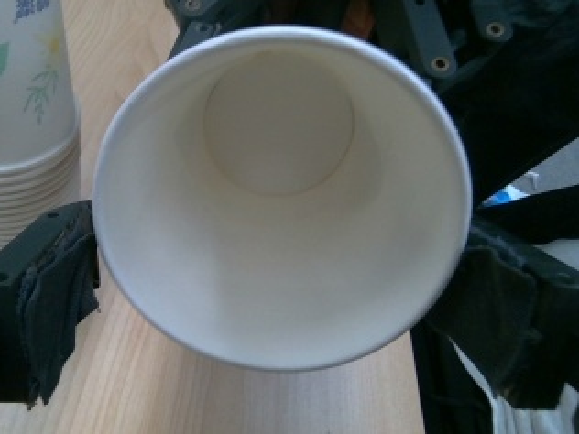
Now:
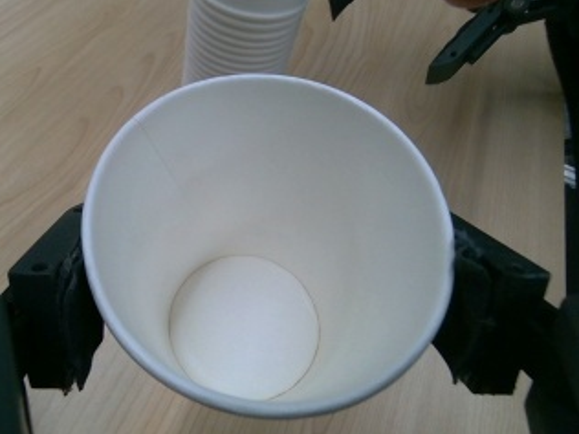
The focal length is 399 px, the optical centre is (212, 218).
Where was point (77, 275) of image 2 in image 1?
on the gripper
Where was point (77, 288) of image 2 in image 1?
on the gripper
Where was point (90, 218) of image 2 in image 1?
moved
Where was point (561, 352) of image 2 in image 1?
on the gripper
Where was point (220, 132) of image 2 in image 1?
out of view
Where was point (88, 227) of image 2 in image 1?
moved
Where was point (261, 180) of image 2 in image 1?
out of view
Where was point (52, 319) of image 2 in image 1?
on the gripper
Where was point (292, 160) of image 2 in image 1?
out of view
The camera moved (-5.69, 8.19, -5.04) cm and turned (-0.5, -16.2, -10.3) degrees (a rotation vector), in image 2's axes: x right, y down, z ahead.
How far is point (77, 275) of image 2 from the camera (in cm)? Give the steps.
Match in image 1: it moves with the camera, so can't triangulate
Depth ~ 7.6 cm
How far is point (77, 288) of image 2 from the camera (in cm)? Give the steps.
Match in image 1: it moves with the camera, so can't triangulate
Depth ~ 7.6 cm
